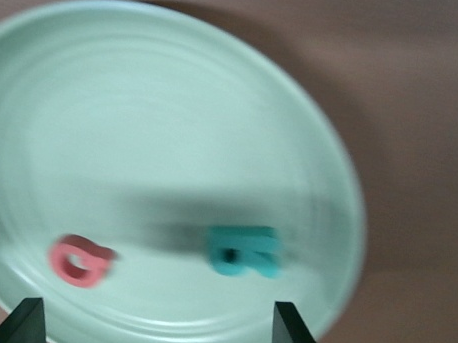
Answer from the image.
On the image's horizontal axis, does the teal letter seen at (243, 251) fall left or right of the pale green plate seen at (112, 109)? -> right
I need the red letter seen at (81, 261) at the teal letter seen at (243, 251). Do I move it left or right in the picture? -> right
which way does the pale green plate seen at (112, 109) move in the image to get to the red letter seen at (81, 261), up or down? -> down
